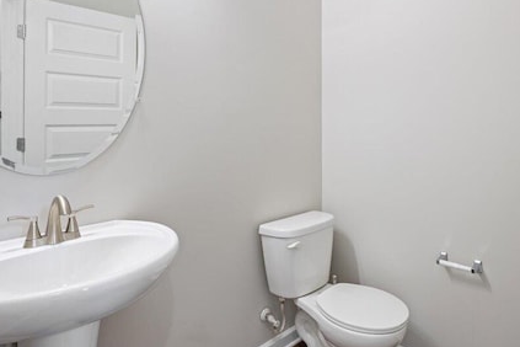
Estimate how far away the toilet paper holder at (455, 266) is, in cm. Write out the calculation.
Endpoints: (436, 258), (483, 270)
True span ≈ 20.6 cm
Span in pixels = √((483 - 436)² + (270 - 258)²) = 49 px
Focal length ≈ 380 px
Distance = focal length · true span / span in pixels = 380 · 20.6 / 49 = 159.8 cm
